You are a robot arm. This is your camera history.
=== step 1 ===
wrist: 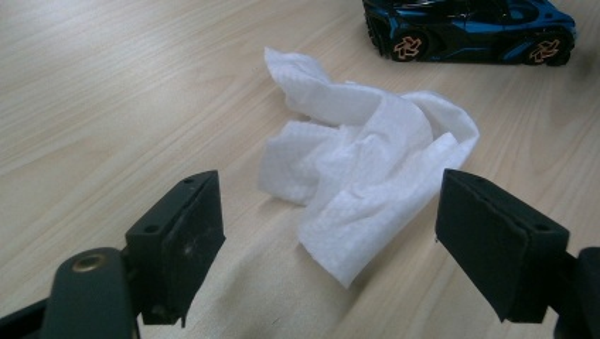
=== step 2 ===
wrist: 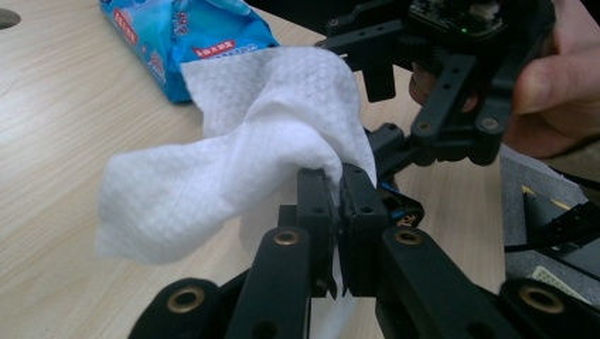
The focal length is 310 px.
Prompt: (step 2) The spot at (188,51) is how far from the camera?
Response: about 25.6 cm

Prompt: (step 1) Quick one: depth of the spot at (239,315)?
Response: about 11.5 cm

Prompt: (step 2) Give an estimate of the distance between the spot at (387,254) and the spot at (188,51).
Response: about 25.0 cm

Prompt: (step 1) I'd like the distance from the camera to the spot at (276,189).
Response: about 13.8 cm

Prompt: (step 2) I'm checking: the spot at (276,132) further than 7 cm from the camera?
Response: yes

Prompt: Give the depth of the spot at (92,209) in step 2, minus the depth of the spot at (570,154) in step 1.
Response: 2.8 cm

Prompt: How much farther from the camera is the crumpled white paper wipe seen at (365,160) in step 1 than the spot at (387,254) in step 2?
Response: 4.9 cm

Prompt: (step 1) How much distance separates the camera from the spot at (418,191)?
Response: about 11.2 cm

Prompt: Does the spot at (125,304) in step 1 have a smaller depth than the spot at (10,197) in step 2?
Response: yes

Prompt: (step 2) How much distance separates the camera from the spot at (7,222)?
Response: about 17.7 cm

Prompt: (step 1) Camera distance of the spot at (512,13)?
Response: about 19.6 cm

